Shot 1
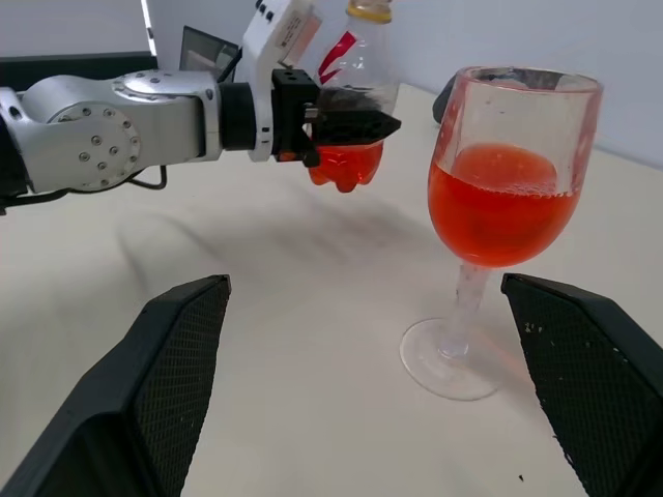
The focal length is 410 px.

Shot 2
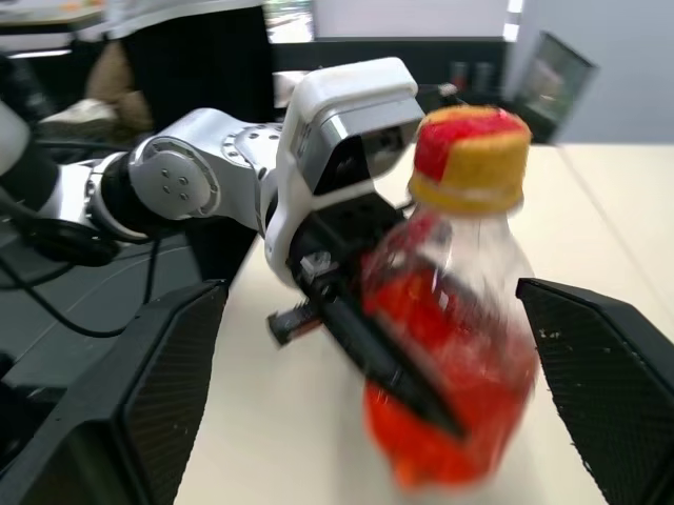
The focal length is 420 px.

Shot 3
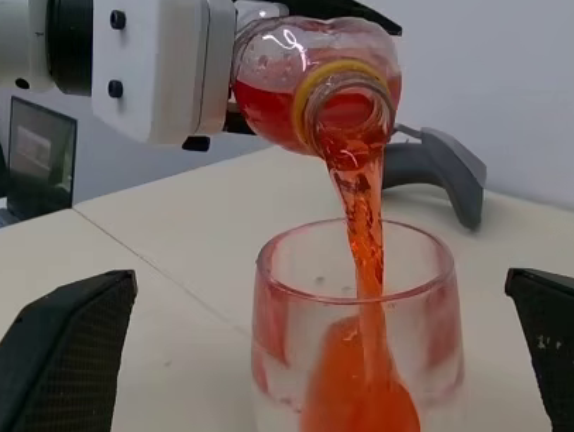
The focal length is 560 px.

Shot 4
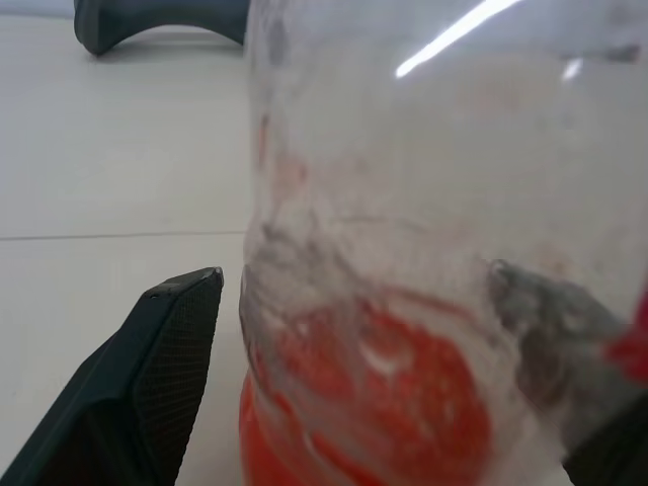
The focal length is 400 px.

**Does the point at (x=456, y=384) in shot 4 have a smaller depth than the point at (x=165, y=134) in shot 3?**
Yes

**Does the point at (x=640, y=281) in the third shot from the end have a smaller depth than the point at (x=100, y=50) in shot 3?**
No

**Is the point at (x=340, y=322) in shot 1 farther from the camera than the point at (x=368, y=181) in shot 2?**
Yes

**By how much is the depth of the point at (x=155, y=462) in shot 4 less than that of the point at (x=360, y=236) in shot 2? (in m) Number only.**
0.109

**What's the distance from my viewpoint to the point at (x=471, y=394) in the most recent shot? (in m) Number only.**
0.100

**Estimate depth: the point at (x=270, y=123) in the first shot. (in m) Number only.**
0.290

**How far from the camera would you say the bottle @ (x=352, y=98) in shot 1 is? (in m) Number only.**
0.296

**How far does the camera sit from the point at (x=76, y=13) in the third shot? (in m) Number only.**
0.213

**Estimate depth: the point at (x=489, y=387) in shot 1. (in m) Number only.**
0.257

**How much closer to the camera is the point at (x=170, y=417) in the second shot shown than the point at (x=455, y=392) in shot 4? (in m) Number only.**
0.030

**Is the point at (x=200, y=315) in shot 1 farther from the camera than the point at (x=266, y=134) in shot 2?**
No

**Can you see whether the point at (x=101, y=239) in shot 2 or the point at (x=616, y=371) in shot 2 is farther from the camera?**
point at (x=101, y=239) in shot 2

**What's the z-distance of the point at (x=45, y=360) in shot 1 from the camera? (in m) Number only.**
0.268

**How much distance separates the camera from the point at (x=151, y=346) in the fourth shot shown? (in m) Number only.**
0.064

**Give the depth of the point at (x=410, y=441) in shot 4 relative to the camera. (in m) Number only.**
0.091

